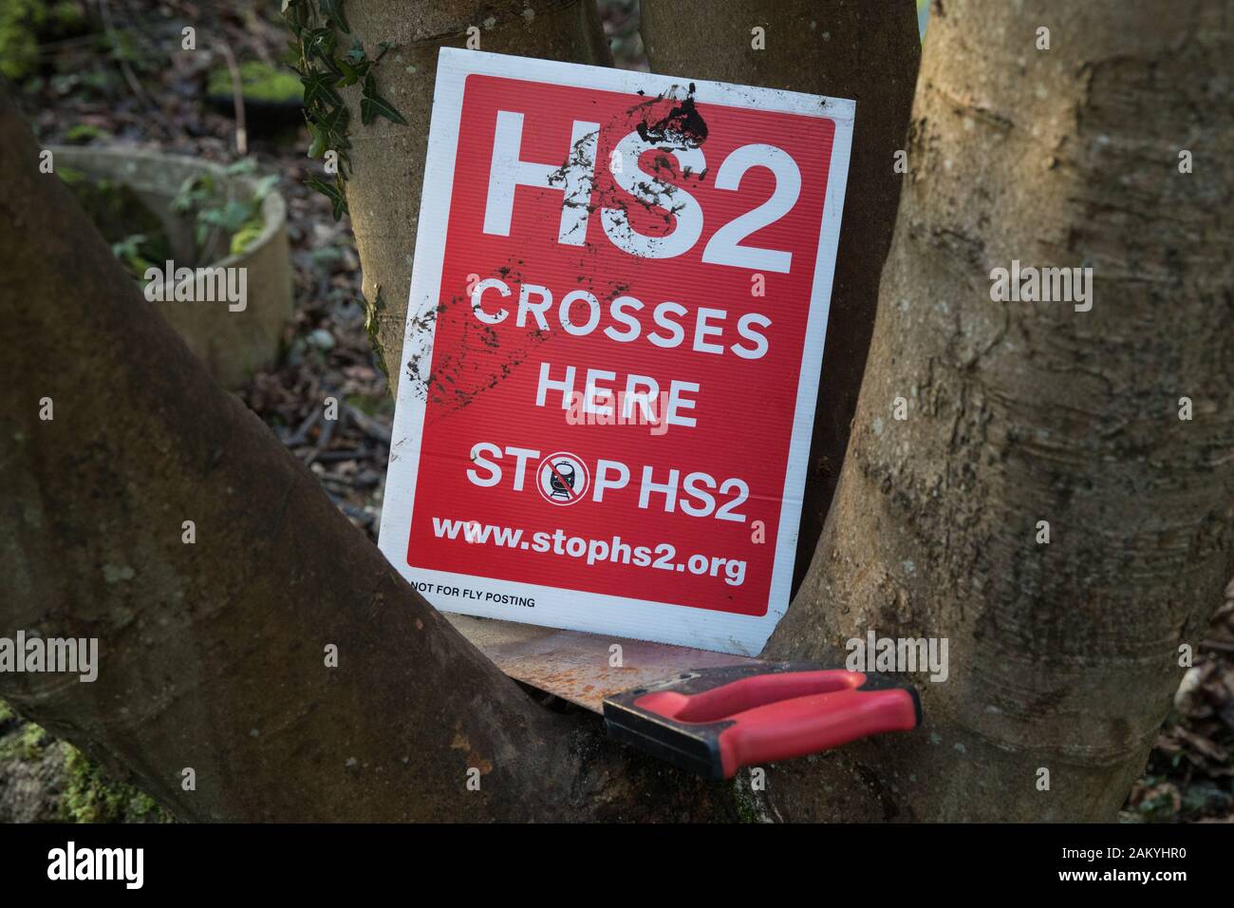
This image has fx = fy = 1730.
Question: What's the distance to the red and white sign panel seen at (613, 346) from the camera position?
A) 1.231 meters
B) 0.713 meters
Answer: A

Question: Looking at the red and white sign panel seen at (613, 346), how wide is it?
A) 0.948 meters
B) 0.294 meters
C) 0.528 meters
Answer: B

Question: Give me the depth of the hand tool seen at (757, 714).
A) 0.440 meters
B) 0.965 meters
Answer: B

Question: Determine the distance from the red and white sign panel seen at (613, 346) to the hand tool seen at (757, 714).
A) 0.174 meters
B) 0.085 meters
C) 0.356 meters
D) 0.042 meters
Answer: C

